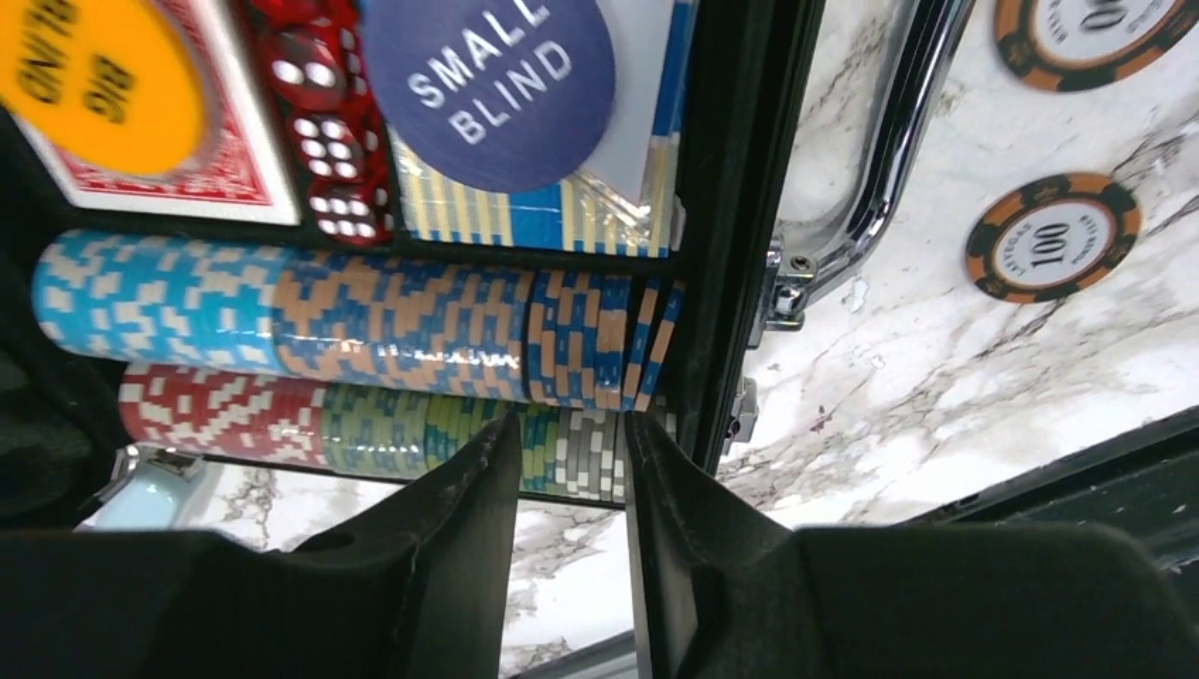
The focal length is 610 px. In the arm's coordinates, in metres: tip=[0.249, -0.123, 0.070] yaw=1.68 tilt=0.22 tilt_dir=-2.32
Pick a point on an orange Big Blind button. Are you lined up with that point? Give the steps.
Orange Big Blind button: pixel (102, 81)
Going straight down, the gripper lands at: (583, 388)
Offset right in the image: about -0.104 m
Offset up in the image: about 0.070 m
Image right, in the arm's axes = (cos(yaw), sin(yaw)) = (cos(1.68), sin(1.68)) = (-0.109, 0.994)
Image up, in the arm's axes = (-sin(yaw), cos(yaw)) = (-0.994, -0.109)
Move = offset right * image right + offset up * image up = -0.104 * (-0.109, 0.994) + 0.070 * (-0.994, -0.109) = (-0.058, -0.111) m
Target = tip + move = (0.249, -0.123) + (-0.058, -0.111) = (0.191, -0.234) m
Distance to move = sqrt((-0.058)^2 + (-0.111)^2) = 0.125 m
Lined up (within 0.02 m)? 0.125 >= 0.02, so no
